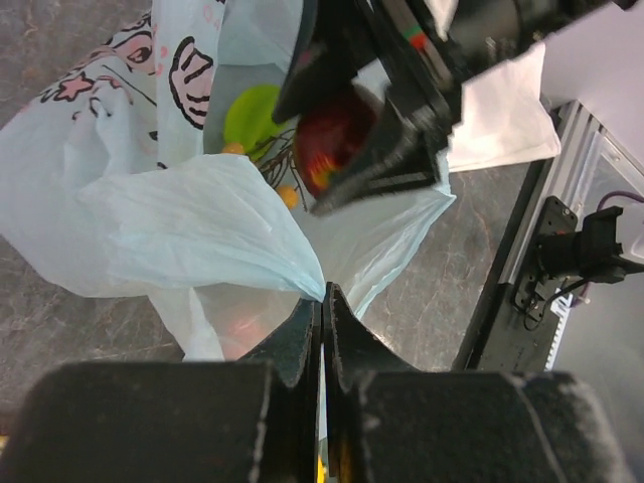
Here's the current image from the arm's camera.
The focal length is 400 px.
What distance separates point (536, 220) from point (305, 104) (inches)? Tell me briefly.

19.2 inches or so.

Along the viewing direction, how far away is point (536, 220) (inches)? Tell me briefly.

Somewhere near 23.8 inches.

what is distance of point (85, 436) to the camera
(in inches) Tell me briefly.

1.2 inches.

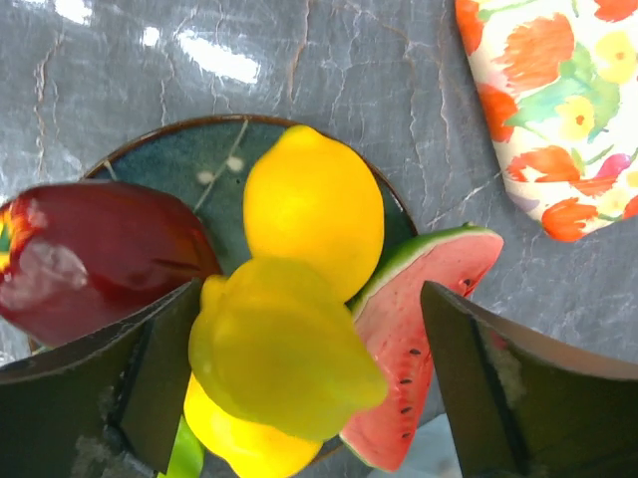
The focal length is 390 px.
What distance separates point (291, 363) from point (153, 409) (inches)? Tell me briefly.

1.6 inches or so.

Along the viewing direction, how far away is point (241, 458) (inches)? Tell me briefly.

Somewhere near 6.9 inches.

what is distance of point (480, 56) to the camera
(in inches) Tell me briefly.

8.5 inches.

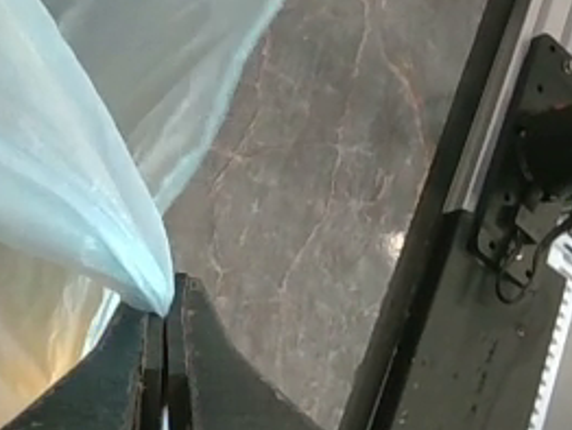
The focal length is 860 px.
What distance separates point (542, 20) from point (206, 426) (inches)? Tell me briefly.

26.8 inches or so.

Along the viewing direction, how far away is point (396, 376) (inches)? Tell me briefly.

Somewhere near 22.6 inches.

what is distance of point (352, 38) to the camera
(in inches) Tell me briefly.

23.1 inches.

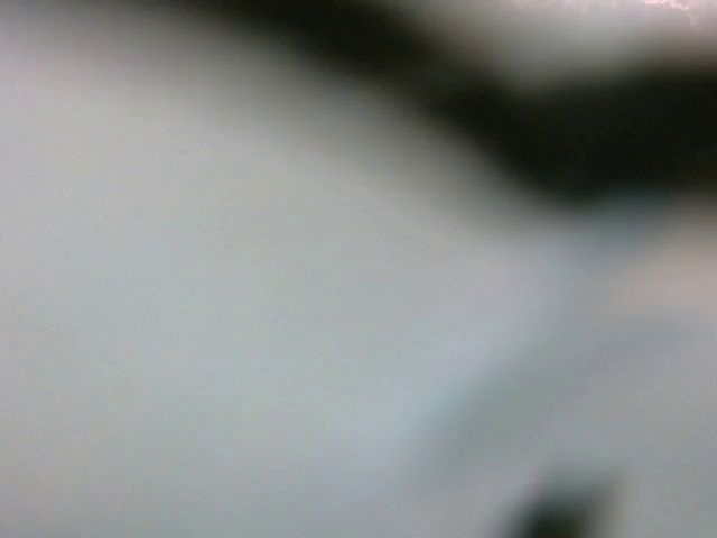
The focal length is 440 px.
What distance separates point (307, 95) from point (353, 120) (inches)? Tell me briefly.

0.7 inches or so.

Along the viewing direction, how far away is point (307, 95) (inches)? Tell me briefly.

Somewhere near 5.4 inches.

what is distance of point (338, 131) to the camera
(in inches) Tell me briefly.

5.7 inches.

